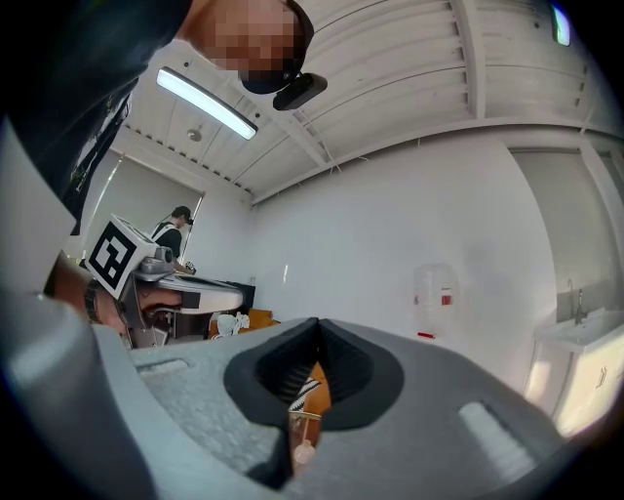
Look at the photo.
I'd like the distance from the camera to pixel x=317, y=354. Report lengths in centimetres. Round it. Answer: approximately 9 centimetres
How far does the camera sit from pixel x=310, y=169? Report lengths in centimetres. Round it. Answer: approximately 216 centimetres
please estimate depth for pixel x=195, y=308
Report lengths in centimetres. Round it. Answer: approximately 14 centimetres
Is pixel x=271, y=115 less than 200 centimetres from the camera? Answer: yep
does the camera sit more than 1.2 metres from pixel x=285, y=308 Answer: yep
